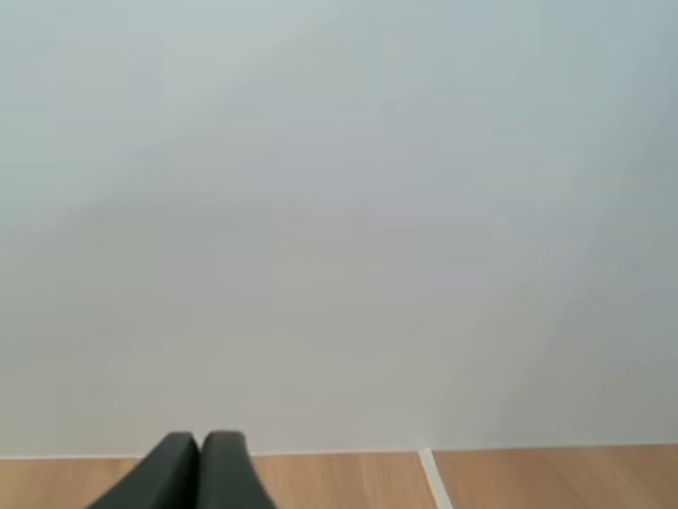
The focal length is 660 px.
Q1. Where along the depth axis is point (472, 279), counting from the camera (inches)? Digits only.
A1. 21.3

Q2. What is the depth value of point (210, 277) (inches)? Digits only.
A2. 20.3

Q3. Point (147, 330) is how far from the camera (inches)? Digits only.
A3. 20.8

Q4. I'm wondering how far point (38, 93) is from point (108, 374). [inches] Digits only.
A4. 9.2

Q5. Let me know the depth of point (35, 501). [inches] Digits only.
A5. 20.1

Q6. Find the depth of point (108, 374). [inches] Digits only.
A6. 21.2

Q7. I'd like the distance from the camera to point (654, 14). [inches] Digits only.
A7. 18.8

